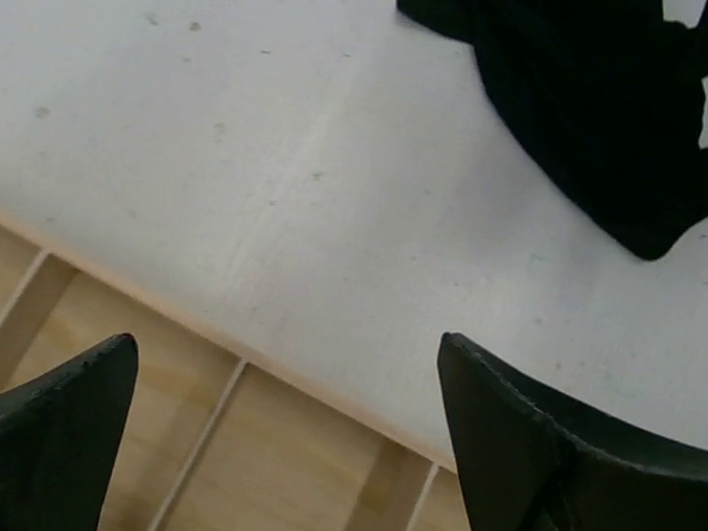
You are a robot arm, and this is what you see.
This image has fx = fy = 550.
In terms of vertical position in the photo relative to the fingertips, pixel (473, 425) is further down.
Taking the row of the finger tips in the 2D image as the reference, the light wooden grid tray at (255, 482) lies below it.
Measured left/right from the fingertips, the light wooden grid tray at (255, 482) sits 2.6 cm to the left.
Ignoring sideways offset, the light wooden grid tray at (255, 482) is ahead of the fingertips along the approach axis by 2.5 cm.
